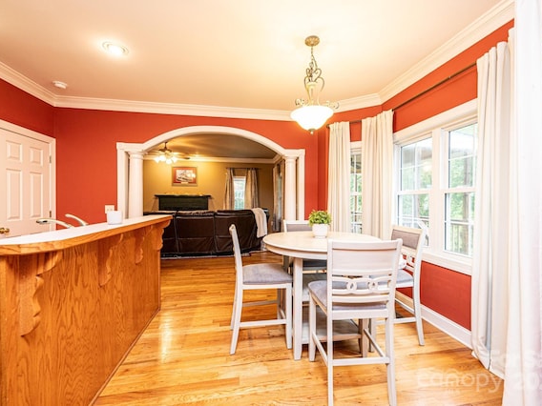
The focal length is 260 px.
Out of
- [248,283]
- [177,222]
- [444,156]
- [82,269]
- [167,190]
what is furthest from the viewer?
[167,190]

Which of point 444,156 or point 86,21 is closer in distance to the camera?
point 86,21

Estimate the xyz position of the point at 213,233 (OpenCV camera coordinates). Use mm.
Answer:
(-1175, 639, 5370)

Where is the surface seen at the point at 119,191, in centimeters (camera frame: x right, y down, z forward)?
(-214, -17, 376)

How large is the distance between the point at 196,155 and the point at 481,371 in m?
8.31

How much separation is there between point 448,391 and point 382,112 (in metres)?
2.77

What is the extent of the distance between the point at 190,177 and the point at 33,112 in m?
5.74

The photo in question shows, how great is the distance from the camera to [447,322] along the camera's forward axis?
7.32 ft

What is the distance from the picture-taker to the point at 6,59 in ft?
8.60

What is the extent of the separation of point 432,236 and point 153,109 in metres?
3.91

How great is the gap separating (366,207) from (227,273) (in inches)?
93.3

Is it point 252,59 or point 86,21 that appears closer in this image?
point 86,21

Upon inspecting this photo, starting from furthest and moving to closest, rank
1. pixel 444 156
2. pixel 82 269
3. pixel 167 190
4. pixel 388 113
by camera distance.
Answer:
pixel 167 190, pixel 388 113, pixel 444 156, pixel 82 269

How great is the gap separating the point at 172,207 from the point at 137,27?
23.2ft

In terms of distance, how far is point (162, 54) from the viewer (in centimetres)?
250

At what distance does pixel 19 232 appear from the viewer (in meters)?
3.03

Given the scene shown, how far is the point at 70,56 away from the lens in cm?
255

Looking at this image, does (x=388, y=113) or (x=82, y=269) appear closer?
(x=82, y=269)

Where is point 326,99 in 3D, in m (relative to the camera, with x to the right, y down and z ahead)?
(0.77, -1.42, 3.54)

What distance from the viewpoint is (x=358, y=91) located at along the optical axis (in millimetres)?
3259

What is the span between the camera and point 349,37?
2.15 meters

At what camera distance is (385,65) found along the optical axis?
2.61m

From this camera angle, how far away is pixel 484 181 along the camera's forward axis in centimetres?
179
